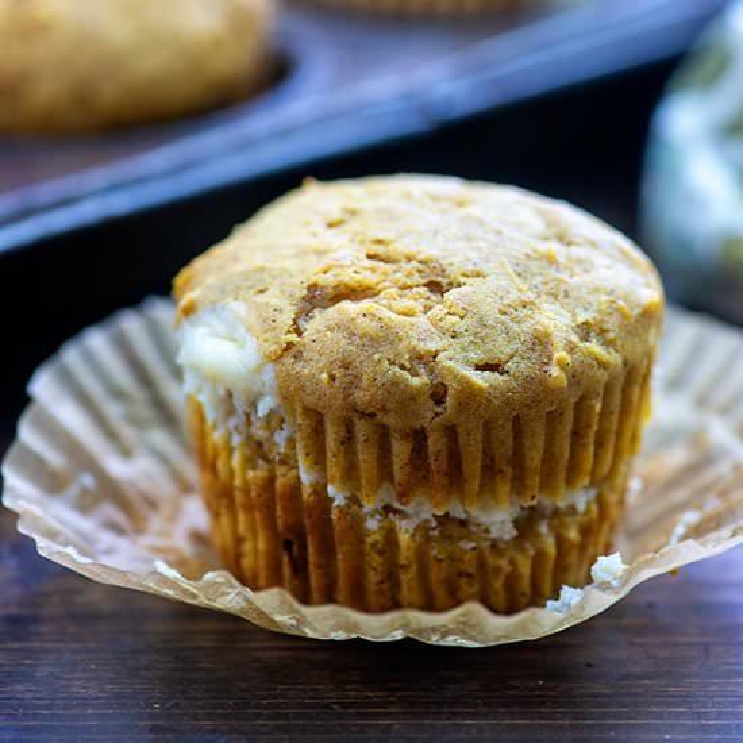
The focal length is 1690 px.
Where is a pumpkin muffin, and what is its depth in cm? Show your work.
Position in the image: (418, 391)
Opposite edges: (191, 411), (649, 370)
Size in the image = √((649 − 191)² + (411 − 370)²) = 460 px
Actual size ≈ 6.7 cm
Distance = focal length × actual size ÷ size in the image = 1690 × 6.7 ÷ 460 = 24.6 cm
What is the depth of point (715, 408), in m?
0.302
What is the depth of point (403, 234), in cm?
25.5
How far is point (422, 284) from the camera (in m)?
0.246
